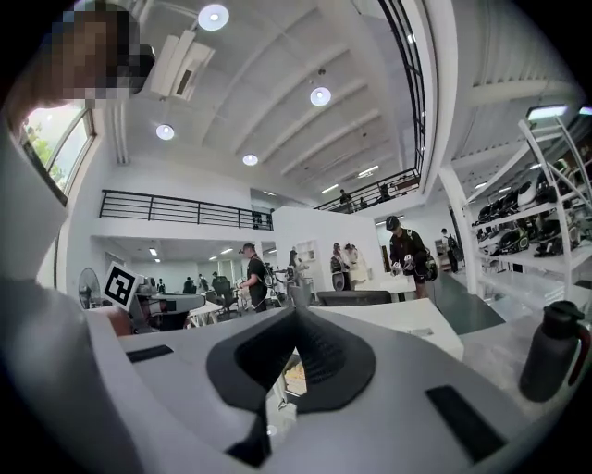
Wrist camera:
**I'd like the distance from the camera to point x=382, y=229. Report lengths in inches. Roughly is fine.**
203 in

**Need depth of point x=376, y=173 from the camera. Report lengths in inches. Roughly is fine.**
263 in

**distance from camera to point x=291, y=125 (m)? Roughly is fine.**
4.45 m

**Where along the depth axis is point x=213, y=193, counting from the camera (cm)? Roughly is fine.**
448 cm

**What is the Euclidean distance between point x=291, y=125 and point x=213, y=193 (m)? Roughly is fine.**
3.90 m

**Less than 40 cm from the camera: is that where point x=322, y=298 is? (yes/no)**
no

